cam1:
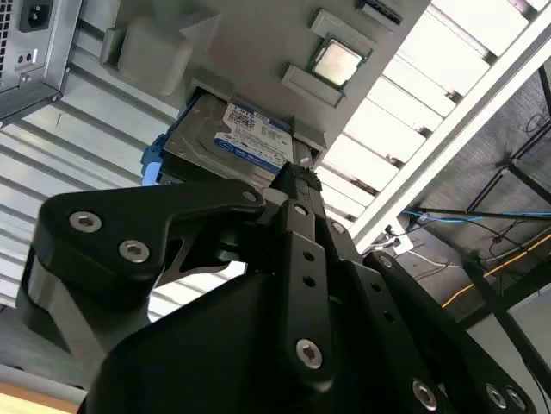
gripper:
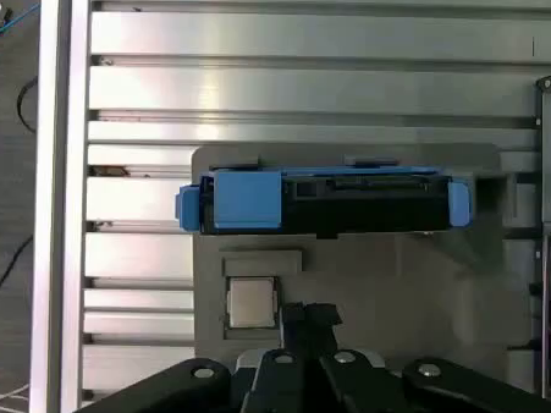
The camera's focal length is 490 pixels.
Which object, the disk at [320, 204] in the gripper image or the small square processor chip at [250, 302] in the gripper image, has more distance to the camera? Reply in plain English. The small square processor chip is the more distant one.
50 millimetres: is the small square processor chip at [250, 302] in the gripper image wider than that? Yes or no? No
